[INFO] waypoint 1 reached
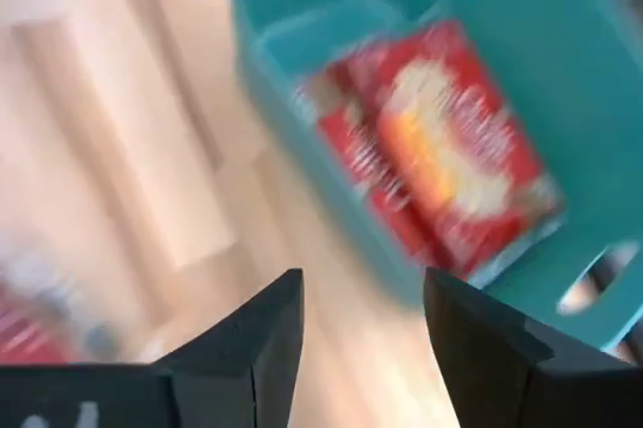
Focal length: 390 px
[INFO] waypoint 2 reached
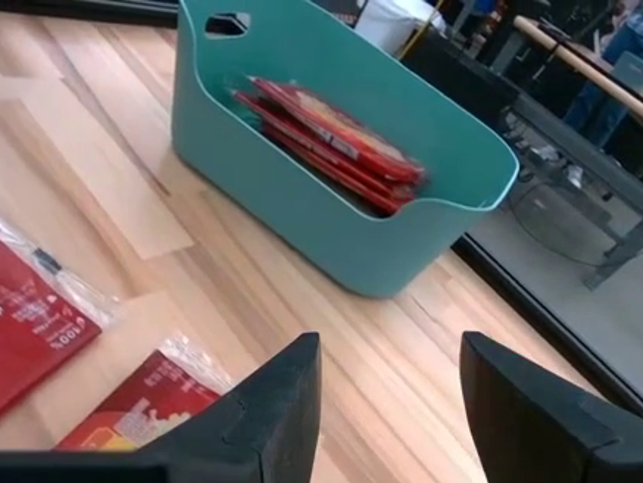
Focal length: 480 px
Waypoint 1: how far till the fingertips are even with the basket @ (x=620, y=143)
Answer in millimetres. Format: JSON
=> {"result_mm": 154}
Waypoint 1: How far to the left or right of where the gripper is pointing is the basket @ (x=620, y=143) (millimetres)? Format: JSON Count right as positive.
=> {"right_mm": 176}
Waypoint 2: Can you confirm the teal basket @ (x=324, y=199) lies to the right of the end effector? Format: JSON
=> {"result": false}
